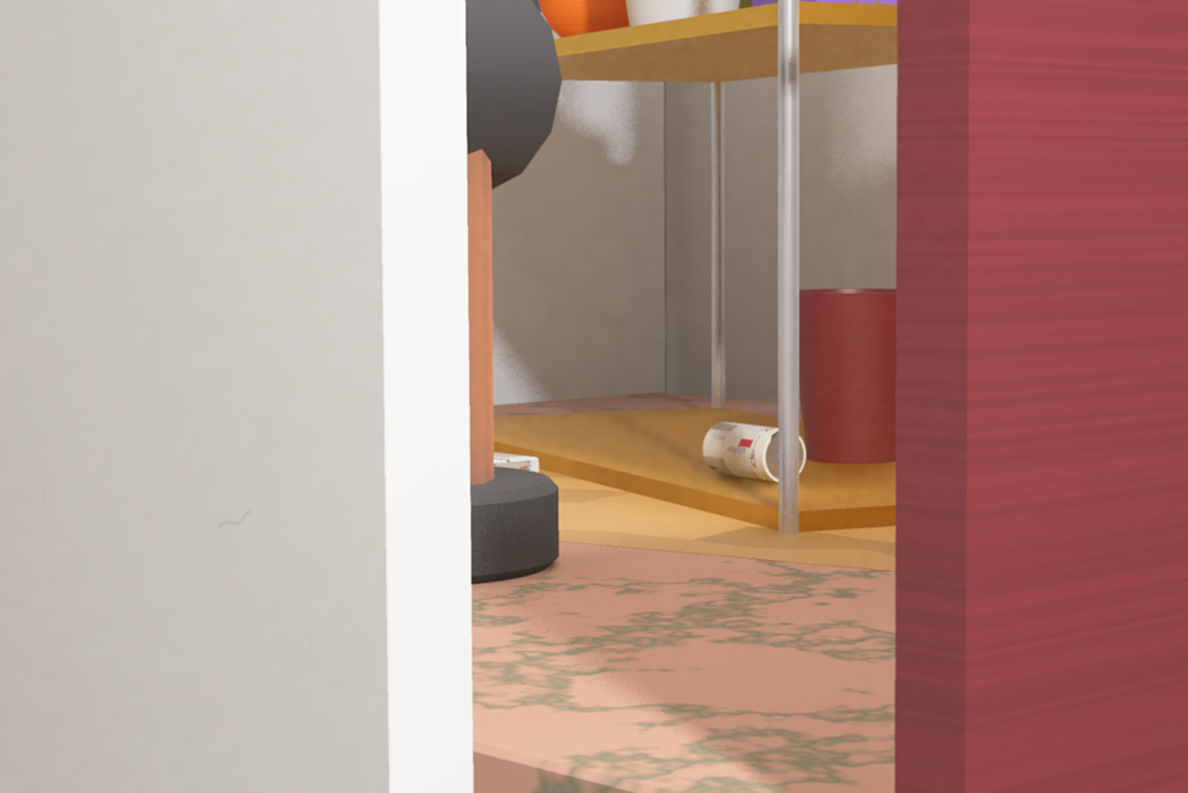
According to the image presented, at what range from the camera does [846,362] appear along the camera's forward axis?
1278mm

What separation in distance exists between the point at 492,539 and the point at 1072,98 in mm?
450

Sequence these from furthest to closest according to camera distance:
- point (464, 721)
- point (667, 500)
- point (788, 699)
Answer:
point (667, 500), point (788, 699), point (464, 721)

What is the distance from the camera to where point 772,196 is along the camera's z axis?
71.94 inches

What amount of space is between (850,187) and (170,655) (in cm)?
129.0

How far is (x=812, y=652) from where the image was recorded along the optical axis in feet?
2.65

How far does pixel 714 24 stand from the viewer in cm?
114.5

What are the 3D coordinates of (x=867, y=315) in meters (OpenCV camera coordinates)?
(0.139, -0.041, 1.273)

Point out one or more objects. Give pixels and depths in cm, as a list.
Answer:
- battery (745, 450): 120.9 cm

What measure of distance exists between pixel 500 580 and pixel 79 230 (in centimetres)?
44.2

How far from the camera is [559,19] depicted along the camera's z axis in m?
1.41

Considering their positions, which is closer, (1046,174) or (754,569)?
(1046,174)

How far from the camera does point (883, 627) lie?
856 millimetres

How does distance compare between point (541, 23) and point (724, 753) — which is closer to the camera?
point (724, 753)

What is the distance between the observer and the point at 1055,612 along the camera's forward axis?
0.55 metres

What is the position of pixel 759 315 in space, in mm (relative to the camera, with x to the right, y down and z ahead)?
(122, -60, 1844)

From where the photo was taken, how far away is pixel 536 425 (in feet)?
4.98

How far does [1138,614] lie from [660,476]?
2.197 feet
